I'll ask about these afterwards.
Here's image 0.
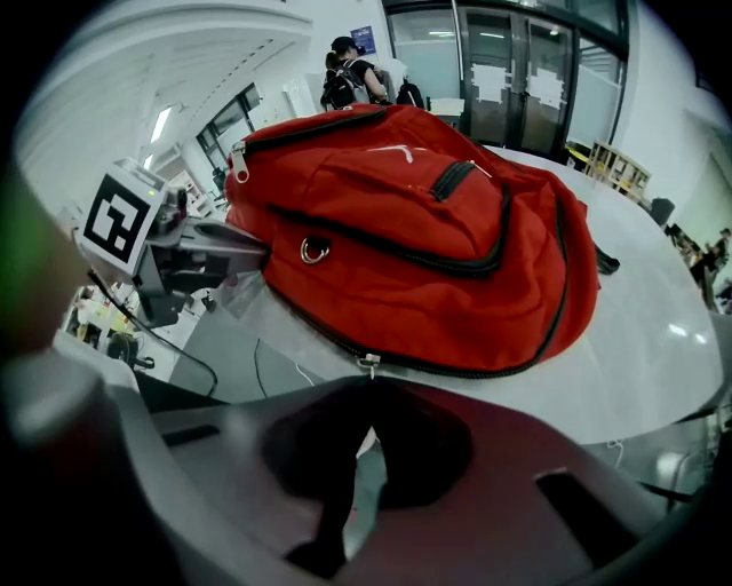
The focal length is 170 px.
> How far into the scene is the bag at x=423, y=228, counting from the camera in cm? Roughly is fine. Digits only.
12
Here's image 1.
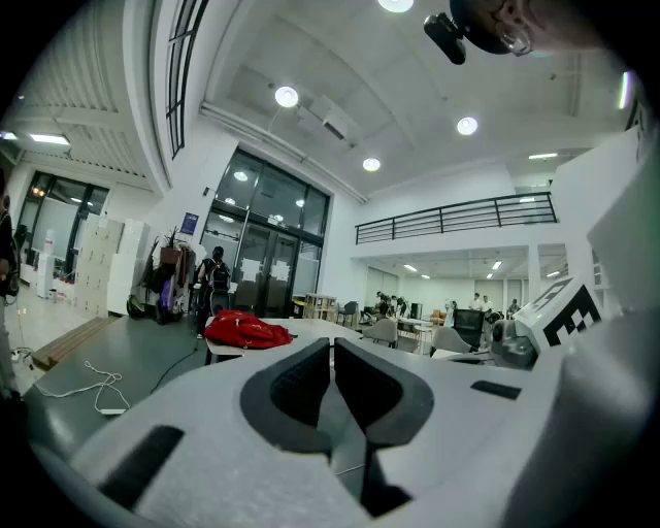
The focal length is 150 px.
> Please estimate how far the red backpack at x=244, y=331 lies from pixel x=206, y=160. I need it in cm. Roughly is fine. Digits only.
418
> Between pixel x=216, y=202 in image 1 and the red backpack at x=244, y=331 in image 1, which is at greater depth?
pixel x=216, y=202 in image 1
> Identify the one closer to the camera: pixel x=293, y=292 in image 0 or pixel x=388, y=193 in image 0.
pixel x=388, y=193 in image 0
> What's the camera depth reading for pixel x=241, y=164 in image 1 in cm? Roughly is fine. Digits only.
358
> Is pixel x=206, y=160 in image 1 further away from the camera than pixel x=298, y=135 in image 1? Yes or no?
no
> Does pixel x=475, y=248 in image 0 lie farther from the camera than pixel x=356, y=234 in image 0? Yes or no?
no
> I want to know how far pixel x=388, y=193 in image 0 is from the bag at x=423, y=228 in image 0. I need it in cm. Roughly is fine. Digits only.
4
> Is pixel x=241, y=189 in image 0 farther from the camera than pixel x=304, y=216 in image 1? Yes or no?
no
